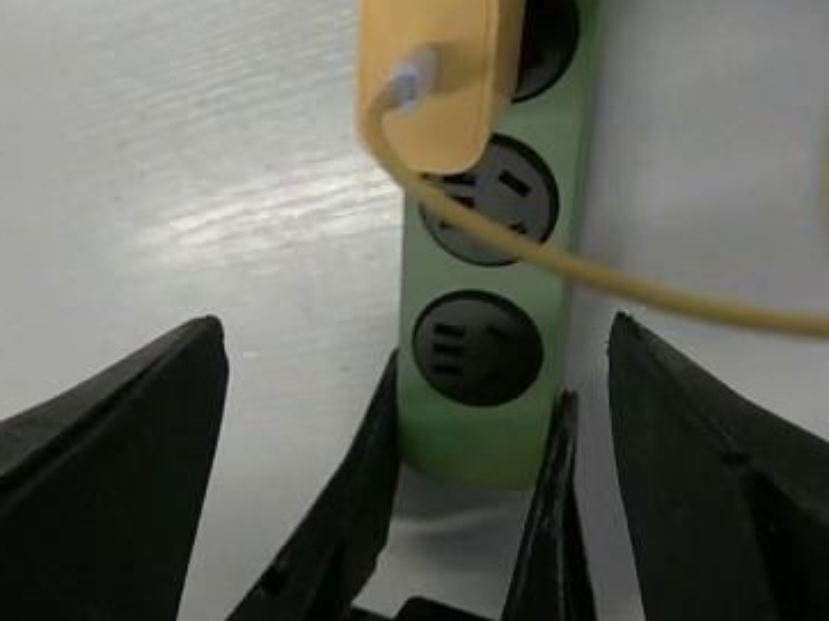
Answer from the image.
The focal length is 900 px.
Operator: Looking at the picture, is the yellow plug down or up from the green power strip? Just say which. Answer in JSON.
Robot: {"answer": "up"}
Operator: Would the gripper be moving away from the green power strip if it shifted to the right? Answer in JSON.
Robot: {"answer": false}
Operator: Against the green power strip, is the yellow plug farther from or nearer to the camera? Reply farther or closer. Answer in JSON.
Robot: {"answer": "closer"}
